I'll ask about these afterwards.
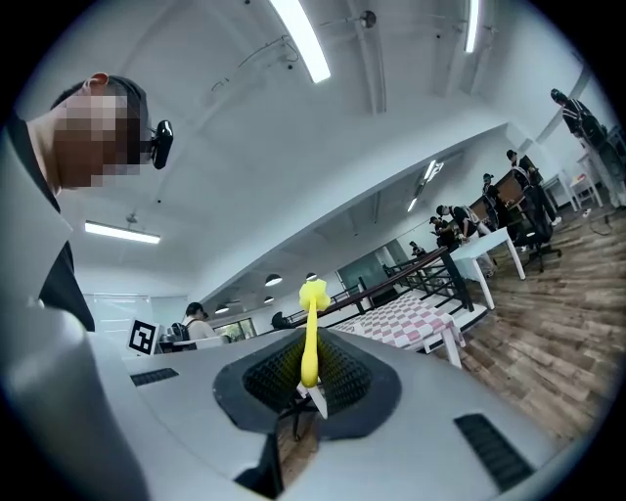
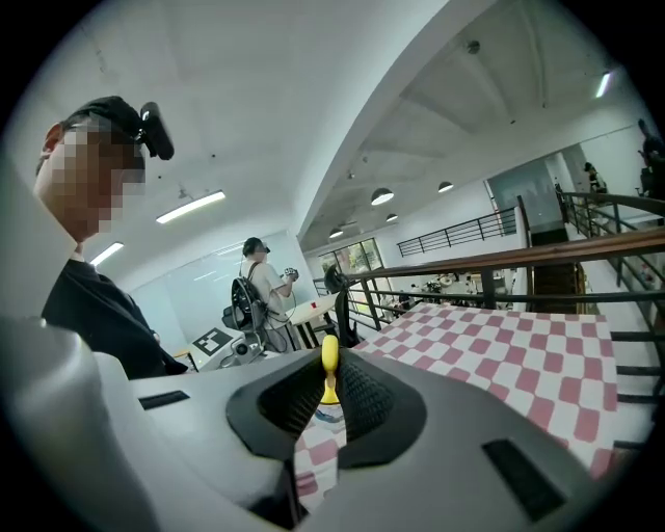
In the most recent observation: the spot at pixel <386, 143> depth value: 2.58 metres.
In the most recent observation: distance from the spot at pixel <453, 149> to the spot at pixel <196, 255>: 6.65 metres.
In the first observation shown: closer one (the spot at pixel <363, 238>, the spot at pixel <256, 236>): The spot at pixel <256, 236>.
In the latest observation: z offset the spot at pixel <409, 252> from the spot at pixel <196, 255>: 3.79 metres.
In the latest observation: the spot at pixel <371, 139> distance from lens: 2.37 metres.
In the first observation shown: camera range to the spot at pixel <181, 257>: 2.49 metres.
